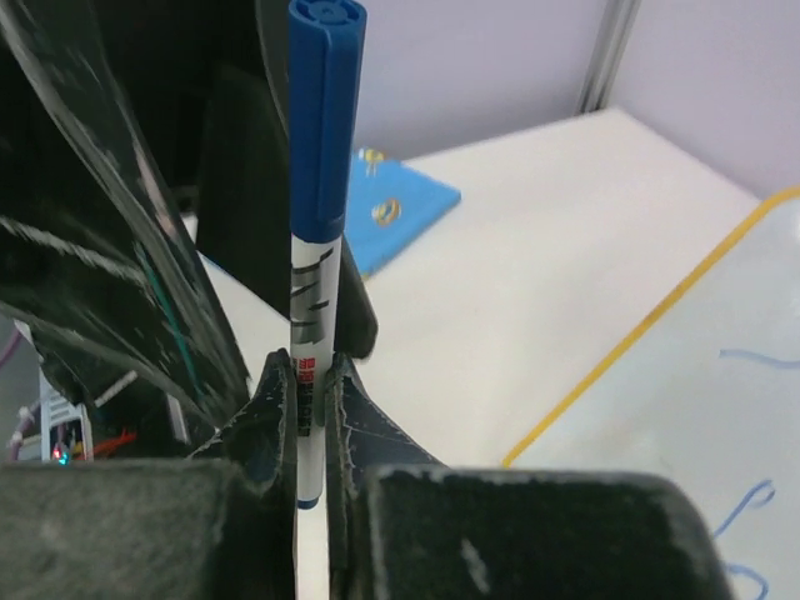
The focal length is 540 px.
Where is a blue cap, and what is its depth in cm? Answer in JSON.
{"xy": [318, 124], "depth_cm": 9.0}
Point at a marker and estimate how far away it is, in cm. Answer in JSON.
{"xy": [325, 84], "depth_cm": 8.6}
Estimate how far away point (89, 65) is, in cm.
10.6
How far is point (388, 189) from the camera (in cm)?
69.5
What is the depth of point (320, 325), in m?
0.12
